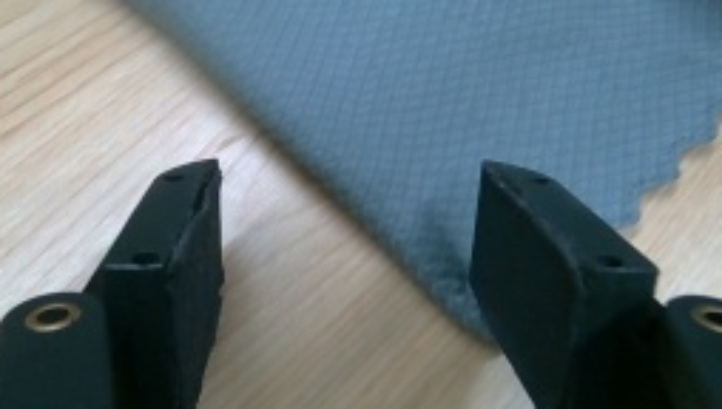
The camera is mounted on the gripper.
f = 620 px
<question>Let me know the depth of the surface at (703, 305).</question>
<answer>About 0.071 m from the camera.</answer>
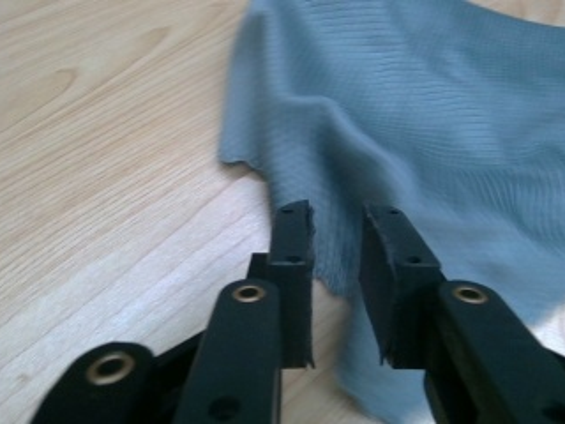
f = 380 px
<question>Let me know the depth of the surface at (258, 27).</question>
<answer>About 0.183 m from the camera.</answer>
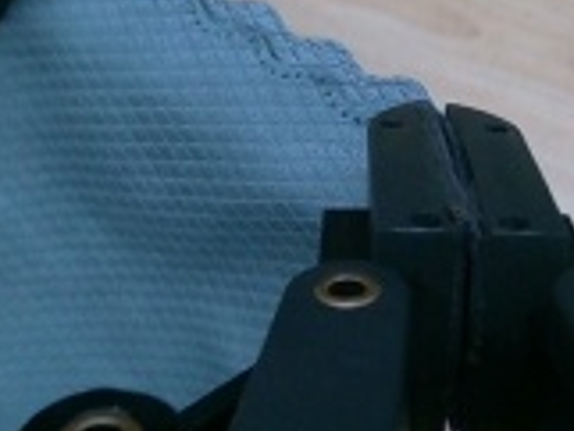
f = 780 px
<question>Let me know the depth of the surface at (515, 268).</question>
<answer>About 0.077 m from the camera.</answer>
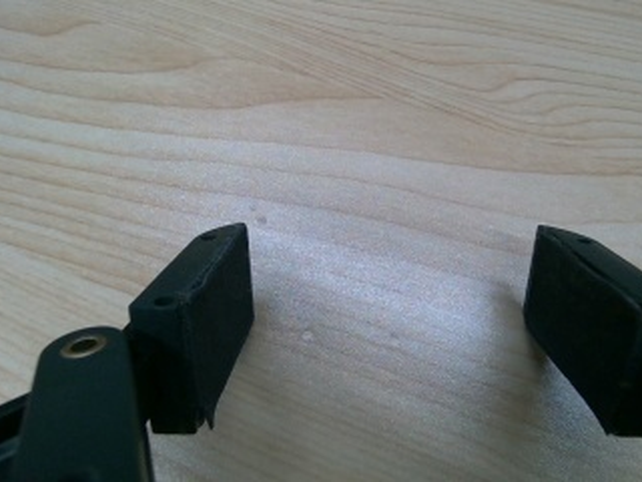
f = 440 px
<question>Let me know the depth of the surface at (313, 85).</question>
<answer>About 0.142 m from the camera.</answer>
